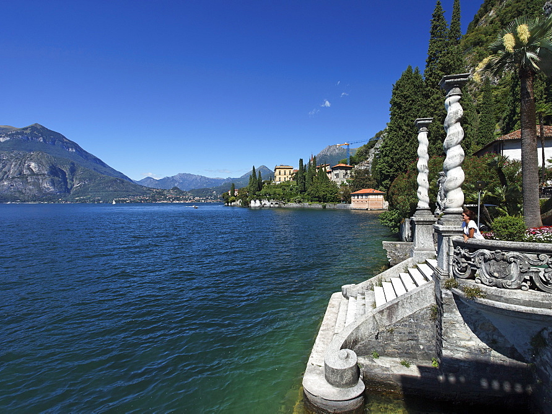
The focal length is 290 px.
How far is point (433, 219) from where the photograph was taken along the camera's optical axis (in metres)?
9.71

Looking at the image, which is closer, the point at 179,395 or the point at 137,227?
the point at 179,395

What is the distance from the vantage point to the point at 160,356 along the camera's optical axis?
351 inches

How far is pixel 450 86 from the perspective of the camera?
7097mm

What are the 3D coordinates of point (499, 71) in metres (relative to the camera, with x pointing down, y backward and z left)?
(-4.79, -9.88, -7.90)

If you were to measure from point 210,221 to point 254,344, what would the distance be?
56.2 meters

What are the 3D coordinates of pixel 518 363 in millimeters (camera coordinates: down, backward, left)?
(3125, -5557, -4850)

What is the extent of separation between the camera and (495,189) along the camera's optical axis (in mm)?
13658

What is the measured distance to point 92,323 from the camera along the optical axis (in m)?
11.3

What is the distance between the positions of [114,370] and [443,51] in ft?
132

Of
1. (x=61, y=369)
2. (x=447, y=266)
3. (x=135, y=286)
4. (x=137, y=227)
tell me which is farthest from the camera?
(x=137, y=227)

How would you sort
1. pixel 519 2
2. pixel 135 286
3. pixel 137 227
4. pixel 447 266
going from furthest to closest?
pixel 519 2 → pixel 137 227 → pixel 135 286 → pixel 447 266

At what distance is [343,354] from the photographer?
6.27m

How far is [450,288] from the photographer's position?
18.3 feet

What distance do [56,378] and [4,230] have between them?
5259 centimetres

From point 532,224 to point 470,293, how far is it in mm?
7239

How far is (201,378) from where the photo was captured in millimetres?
7844

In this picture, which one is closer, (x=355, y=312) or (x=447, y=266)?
(x=447, y=266)

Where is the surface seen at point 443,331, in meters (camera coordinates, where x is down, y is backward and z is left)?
(2.64, -5.95, -3.55)

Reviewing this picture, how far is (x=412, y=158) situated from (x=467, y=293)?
3036cm

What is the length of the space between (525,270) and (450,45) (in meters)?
37.7

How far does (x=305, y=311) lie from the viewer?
11.8m
